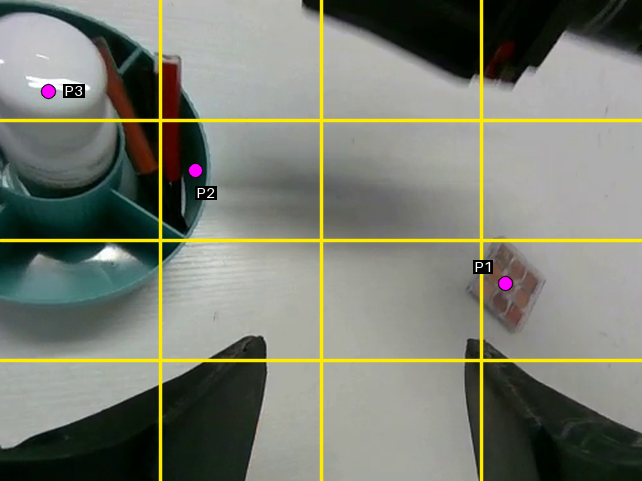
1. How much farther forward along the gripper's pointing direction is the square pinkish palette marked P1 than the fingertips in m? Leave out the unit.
0.238
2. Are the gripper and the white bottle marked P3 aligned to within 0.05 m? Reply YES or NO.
NO
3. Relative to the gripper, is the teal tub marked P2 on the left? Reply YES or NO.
YES
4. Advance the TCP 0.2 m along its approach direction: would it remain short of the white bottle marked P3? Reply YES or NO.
NO
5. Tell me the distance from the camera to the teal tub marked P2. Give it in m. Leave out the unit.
0.290
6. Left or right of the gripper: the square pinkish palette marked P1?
right
